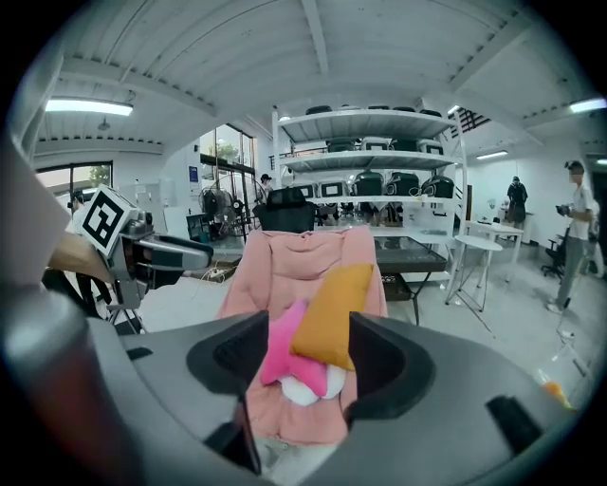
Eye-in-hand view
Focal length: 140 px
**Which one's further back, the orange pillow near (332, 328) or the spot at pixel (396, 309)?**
The spot at pixel (396, 309) is more distant.

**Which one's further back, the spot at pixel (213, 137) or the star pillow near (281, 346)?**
The spot at pixel (213, 137) is more distant.

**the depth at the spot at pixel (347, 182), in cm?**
I'd estimate 148.8 cm.

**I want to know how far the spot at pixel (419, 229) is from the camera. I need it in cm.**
About 143.5 cm.

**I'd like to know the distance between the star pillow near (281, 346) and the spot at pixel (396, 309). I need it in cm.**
Just about 127.3 cm.

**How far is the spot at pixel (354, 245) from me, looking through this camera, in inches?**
Approximately 25.4 in.

